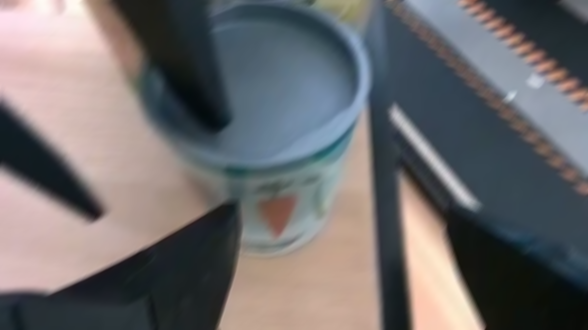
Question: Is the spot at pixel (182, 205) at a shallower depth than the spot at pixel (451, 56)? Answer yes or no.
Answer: Yes.

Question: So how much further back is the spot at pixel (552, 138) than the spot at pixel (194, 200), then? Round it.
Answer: Around 47 inches.

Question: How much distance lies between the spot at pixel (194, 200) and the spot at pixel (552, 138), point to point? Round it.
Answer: Around 63 inches.

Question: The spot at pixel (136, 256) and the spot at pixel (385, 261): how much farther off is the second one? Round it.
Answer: Around 2 inches.

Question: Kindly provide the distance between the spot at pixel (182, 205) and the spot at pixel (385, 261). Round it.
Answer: Around 4 inches.

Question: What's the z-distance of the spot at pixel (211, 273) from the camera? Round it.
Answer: Around 3 inches.

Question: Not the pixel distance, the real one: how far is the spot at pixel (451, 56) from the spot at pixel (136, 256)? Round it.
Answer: Around 69 inches.

